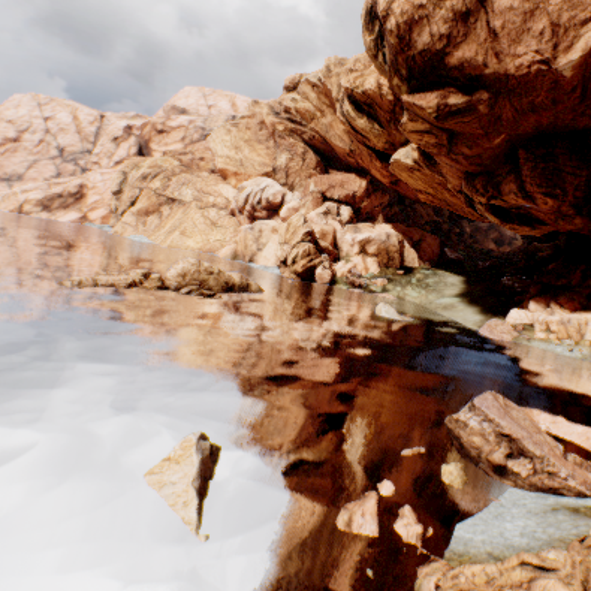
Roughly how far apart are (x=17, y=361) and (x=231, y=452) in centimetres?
1078

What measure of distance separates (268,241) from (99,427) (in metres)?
55.8

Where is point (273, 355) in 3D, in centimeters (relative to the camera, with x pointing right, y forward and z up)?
(-103, 2739, -307)

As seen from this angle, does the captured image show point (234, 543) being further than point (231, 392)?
No

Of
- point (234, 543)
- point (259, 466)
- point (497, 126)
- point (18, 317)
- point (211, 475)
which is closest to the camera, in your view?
point (234, 543)

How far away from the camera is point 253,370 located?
79.9 ft

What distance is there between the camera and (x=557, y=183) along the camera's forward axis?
3785cm

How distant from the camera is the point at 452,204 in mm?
58679

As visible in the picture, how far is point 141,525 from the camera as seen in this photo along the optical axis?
12512 mm

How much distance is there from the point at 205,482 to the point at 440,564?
627 centimetres

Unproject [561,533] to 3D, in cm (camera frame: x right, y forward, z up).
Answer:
(694, 1253, -608)

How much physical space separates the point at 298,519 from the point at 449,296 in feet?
159

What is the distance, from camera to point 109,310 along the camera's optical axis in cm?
3225

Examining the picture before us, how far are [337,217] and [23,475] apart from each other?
5972 cm

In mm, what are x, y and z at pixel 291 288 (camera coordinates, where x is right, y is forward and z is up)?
(-196, 54014, 1133)

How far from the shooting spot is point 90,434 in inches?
648

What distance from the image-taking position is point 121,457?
1537cm

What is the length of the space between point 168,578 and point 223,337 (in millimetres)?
19052

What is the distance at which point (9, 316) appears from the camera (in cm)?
2796

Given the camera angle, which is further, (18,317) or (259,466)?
(18,317)

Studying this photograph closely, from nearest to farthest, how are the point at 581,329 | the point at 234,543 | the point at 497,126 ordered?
the point at 234,543
the point at 497,126
the point at 581,329

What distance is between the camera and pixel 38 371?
20862mm

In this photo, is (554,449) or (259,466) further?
(554,449)
